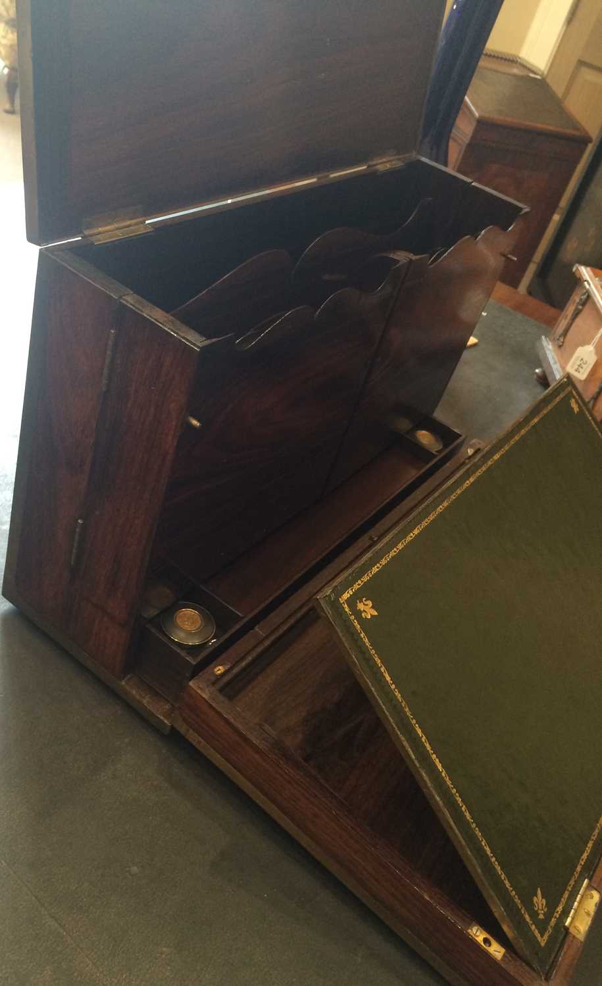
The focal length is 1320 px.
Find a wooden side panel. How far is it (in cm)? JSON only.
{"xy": [128, 479], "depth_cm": 78.7}
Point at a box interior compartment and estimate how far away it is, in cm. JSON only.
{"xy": [298, 226], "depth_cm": 100.9}
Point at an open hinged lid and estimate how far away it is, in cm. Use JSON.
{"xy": [501, 660], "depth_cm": 77.5}
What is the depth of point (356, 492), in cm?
106.7
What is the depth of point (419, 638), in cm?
73.5
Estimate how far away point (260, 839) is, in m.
0.821
